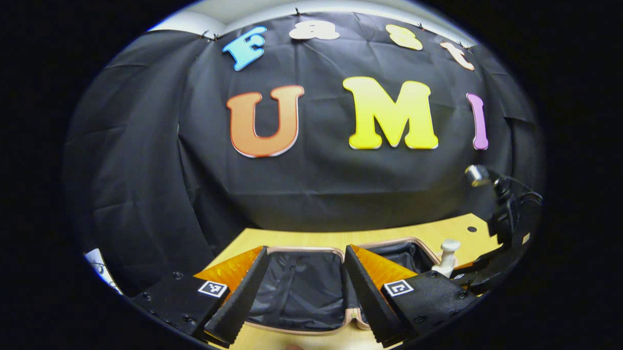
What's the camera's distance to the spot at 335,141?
Relative to the camera, the spot at 335,141 sits at a depth of 500 mm.

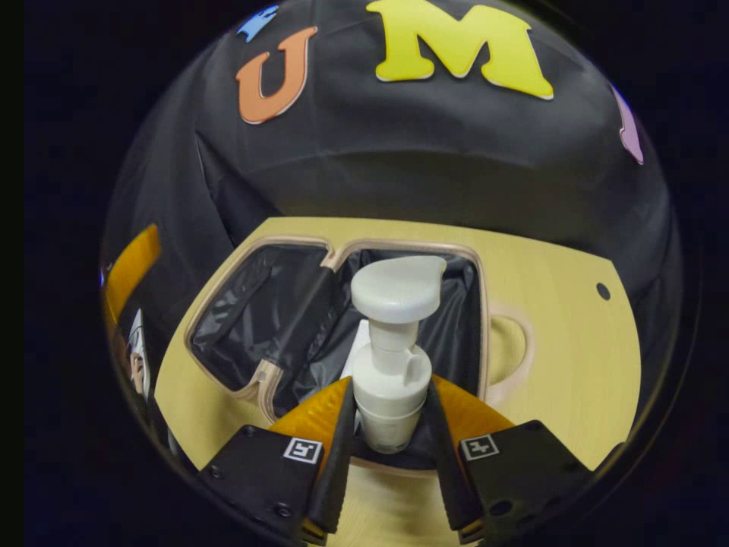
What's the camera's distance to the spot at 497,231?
Relative to the camera, the spot at 497,231 sits at a depth of 568 mm.

